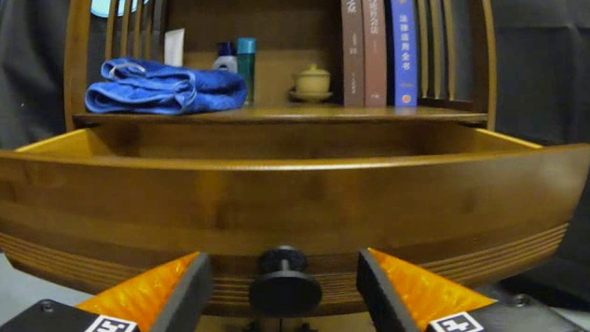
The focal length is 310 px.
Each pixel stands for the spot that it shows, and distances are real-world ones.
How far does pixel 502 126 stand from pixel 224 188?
0.946 metres

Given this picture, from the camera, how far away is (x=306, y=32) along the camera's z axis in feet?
1.980

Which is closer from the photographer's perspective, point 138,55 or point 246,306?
point 246,306

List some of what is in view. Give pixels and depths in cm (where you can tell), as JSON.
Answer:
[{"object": "teal cylinder container", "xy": [246, 62], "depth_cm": 54.9}, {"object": "folded blue towel", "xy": [163, 89], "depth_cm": 32.2}, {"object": "saucer", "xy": [311, 98]}]

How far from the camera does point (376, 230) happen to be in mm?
175

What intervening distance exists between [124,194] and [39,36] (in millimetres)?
1259

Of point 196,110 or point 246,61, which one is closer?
point 196,110

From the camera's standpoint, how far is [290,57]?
622 millimetres

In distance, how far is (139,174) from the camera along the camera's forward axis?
6.11 inches

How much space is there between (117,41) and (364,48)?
0.424 m

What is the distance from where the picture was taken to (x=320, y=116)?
321 mm

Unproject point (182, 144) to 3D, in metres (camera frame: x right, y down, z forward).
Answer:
(-0.158, -0.032, 0.407)

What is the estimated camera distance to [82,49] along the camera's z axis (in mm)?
300

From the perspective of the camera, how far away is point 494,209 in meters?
0.179

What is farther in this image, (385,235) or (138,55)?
(138,55)

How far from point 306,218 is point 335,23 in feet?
1.918

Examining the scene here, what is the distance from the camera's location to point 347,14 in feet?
1.469

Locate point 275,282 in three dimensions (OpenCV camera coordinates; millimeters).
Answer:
(-9, 68, 144)
